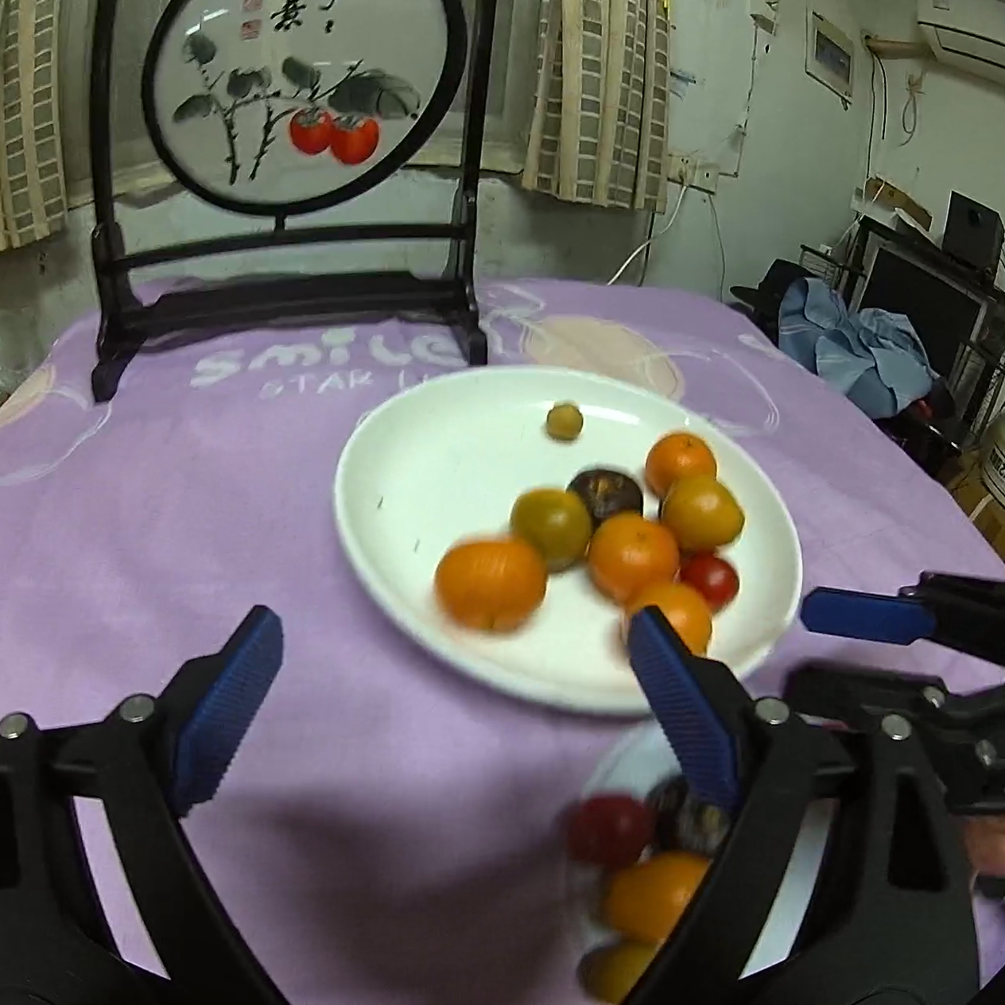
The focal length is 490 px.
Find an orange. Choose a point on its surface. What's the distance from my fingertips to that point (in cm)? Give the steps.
Where the fingertips would meet: pixel (452, 603), depth: about 13.1 cm
Orange: pixel (490, 583), depth: about 18.5 cm
Forward = object depth - fingertip depth = 18.5 - 13.1 = 5.4 cm
Right of the fingertips: about 1.5 cm
Down from the fingertips: about 0.6 cm
Total distance = sqrt(forward^2 + right^2 + down^2) = sqrt(5.4^2 + 1.5^2 + 0.6^2) = 5.6 cm
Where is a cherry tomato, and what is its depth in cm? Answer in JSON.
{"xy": [610, 831], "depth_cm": 12.3}
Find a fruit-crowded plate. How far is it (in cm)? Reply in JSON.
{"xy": [437, 468], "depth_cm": 29.0}
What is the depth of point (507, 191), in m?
0.959
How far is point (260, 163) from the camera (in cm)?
33.9
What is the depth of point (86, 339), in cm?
41.7
